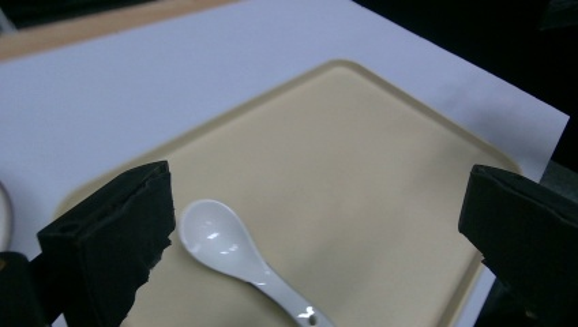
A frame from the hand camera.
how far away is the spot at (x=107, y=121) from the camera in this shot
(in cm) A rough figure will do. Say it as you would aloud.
Twenty-nine centimetres
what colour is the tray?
beige
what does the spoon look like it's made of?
ceramic or glossy plastic
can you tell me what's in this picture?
a white spoon lies on a beige tray on a white surface, with dark gripper fingers at the left and right edges.
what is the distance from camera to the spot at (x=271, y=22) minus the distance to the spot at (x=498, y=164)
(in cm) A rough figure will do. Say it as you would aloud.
Thirteen centimetres
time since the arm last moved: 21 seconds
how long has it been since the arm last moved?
21 seconds
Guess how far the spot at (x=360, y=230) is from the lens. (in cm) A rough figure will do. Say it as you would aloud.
Twenty-five centimetres
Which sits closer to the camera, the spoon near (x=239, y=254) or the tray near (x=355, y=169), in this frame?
The spoon
